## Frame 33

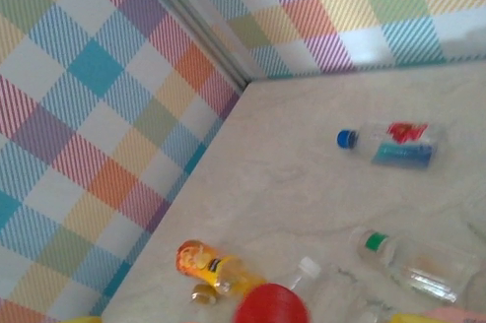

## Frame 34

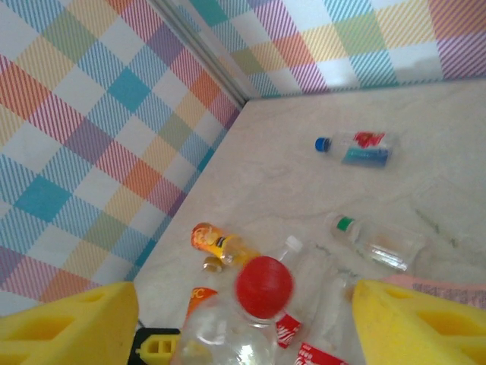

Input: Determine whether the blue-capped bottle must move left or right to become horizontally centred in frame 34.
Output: left
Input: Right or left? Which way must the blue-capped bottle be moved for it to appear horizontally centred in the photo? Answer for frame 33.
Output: left
